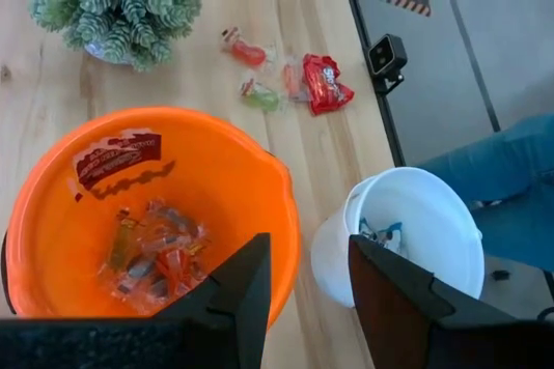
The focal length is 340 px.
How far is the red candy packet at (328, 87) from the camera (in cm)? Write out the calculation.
Physical size ≈ 7.7 cm
Edges: (321, 56), (334, 110)
Size in the image = √((334 - 321)² + (110 - 56)²) = 56 px
Depth = focal length × physical size / size in the image = 340 × 7.7 / 56 = 46.8 cm
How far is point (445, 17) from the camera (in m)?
2.277
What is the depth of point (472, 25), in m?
2.378
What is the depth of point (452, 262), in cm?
34.0
